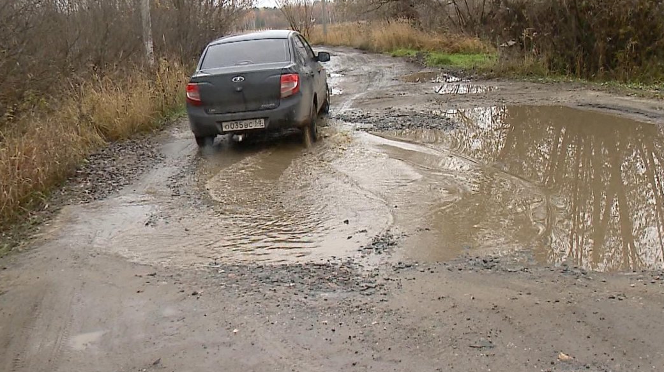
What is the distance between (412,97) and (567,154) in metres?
6.40

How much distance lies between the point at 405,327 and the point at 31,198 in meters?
5.00

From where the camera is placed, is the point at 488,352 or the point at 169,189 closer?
the point at 488,352

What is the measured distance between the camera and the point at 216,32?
75.3ft

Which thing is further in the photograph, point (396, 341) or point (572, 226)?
point (572, 226)

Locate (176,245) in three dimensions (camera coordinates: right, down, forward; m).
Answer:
(-1.32, 0.51, 6.04)

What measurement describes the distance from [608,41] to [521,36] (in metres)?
2.97

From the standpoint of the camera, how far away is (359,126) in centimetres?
1156

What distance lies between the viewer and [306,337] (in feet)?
13.8

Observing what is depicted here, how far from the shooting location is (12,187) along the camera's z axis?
722cm

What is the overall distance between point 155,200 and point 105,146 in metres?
3.52

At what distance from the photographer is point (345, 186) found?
7651 millimetres

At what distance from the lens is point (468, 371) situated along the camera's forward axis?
367 centimetres

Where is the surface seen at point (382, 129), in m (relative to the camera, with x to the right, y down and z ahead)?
(0.80, -0.89, 11.04)

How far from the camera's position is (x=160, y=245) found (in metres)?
6.08

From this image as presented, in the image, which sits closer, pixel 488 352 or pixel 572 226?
pixel 488 352

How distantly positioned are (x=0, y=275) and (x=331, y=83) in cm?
1467

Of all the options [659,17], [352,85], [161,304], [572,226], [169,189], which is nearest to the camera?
[161,304]

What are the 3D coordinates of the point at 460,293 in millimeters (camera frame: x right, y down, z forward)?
(864, 724, 4676)

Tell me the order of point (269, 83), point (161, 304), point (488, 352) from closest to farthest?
point (488, 352) → point (161, 304) → point (269, 83)

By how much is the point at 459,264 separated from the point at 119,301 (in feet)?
8.08

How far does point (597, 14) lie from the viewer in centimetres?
1636

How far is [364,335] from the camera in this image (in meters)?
4.16
